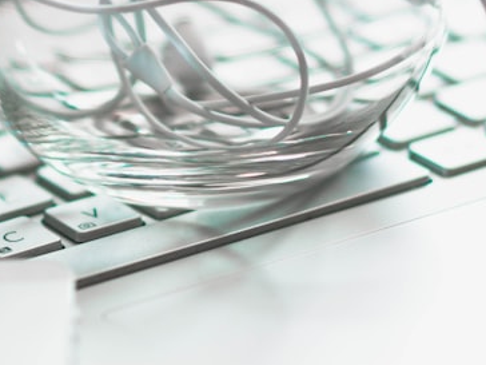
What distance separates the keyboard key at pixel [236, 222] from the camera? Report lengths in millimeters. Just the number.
572

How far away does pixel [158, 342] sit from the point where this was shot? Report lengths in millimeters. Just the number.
523

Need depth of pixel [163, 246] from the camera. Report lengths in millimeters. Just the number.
563

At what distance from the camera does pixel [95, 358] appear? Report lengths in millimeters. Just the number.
519

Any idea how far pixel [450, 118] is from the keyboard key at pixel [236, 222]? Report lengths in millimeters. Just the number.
81

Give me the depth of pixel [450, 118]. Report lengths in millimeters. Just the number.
615

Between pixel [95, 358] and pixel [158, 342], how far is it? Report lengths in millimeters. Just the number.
15

